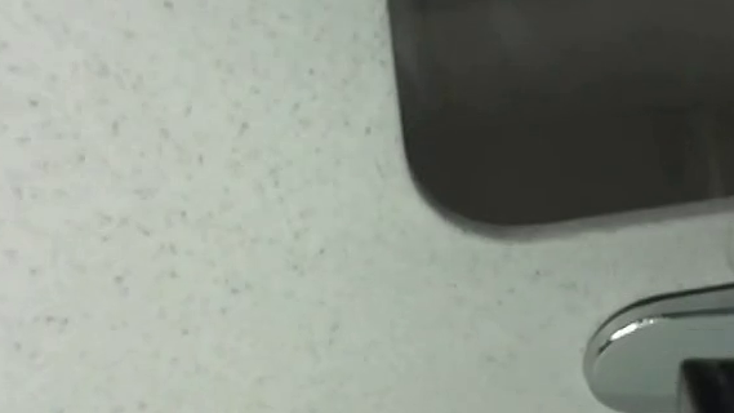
1. Where along the depth axis is the sink at (x=720, y=30), counting from the camera, in inches? Format: JSON
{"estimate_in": 16.9}
2. What's the camera's distance to the point at (x=279, y=58), in inches? Format: JSON
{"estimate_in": 11.3}
3. Tell me the distance between the sink at (x=720, y=30) and the point at (x=717, y=65). (in inches) Format: JSON
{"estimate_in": 0.6}
4. Distance between the point at (x=341, y=107) and the point at (x=573, y=114) please
(in inches) Format: JSON
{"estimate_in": 6.4}
5. So which is further, the point at (x=573, y=114) or the point at (x=274, y=154)? Format: JSON
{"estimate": "point at (x=573, y=114)"}
6. From where the camera sits, does the point at (x=30, y=300) lie nearer than the point at (x=717, y=65)? Format: JSON
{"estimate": true}
